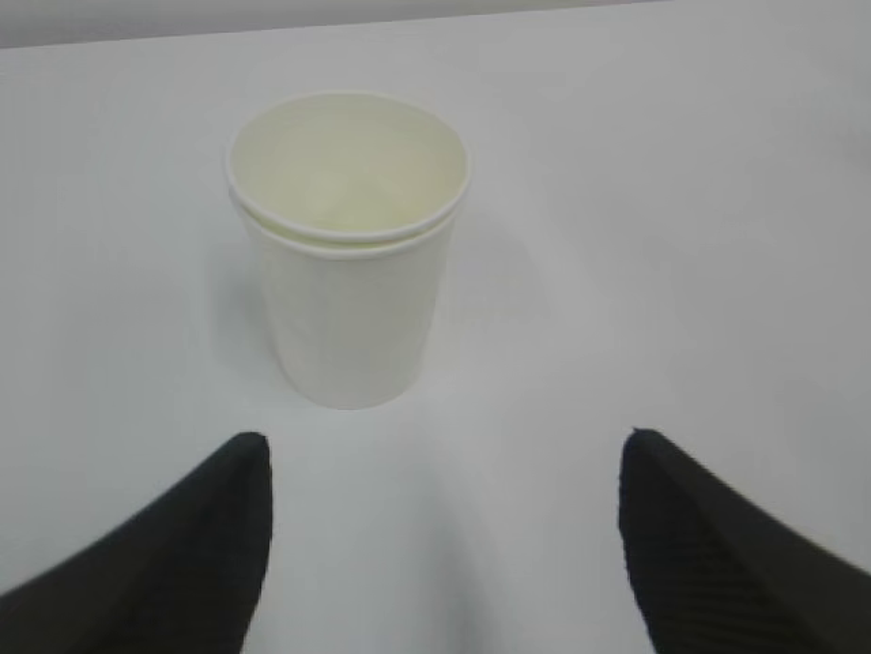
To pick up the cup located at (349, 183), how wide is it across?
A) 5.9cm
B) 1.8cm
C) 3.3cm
A) 5.9cm
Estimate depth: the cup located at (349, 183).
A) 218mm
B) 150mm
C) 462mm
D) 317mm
A) 218mm
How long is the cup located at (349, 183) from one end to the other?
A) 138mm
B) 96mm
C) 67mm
B) 96mm
